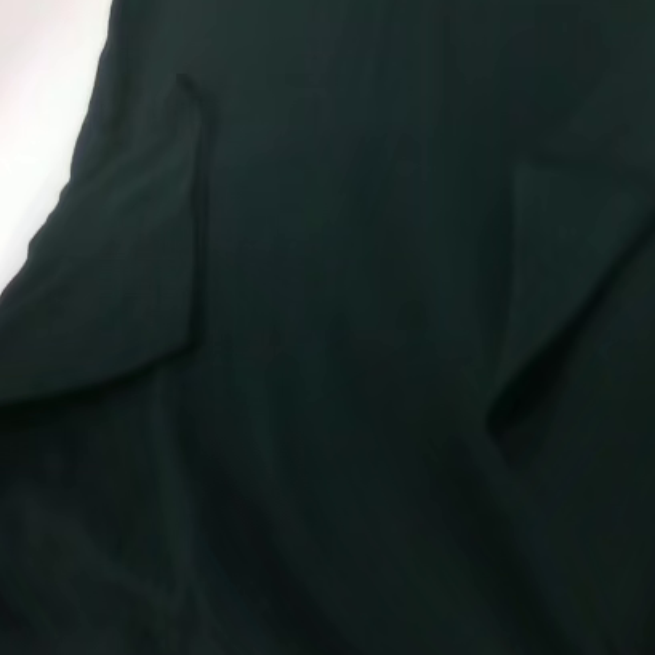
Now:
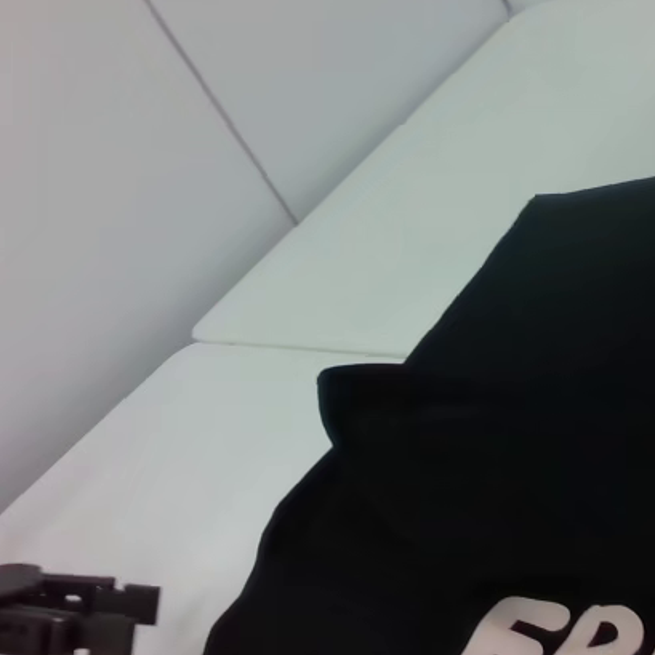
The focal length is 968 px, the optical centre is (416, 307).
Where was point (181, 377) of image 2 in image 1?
out of view
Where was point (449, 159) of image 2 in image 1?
out of view
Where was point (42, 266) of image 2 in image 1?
out of view
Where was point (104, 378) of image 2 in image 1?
out of view
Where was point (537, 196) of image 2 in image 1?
out of view
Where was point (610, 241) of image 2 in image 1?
out of view
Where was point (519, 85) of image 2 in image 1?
out of view
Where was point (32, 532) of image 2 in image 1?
out of view
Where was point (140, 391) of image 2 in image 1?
out of view
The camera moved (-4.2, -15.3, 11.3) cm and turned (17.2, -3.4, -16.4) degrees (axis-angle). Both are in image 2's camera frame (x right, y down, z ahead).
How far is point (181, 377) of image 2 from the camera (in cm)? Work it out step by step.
Same point in image 1: out of view, so can't triangulate
Depth ≈ 81.4 cm
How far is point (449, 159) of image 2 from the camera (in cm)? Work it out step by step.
Same point in image 1: out of view, so can't triangulate
Depth ≈ 90.4 cm
